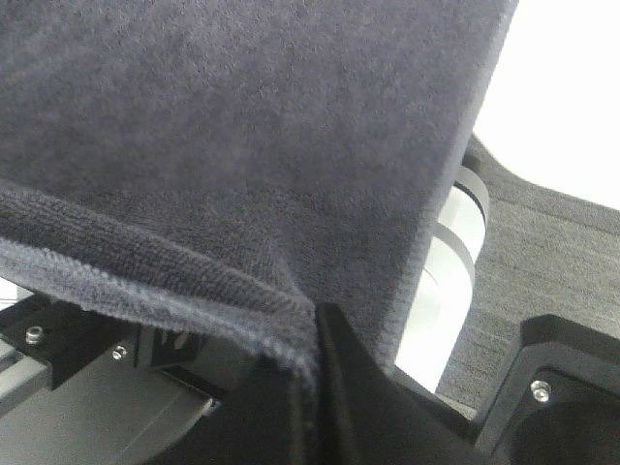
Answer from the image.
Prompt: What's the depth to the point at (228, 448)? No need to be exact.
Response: Approximately 6 cm.

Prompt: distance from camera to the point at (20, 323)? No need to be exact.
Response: Roughly 30 cm from the viewpoint.

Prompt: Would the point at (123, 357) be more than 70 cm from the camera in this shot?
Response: No

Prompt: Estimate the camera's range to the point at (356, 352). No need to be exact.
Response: About 9 cm.

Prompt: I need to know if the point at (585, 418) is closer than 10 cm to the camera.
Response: No

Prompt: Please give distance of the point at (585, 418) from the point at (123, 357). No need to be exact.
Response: They're about 28 cm apart.

